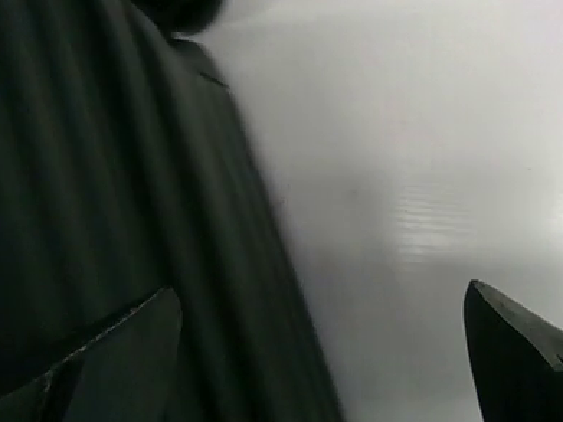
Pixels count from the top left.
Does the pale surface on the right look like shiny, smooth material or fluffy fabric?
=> Shiny, smooth material
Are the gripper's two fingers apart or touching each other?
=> Apart
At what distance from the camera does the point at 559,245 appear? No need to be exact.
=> 0.27 m
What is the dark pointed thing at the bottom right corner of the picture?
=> A gripper finger
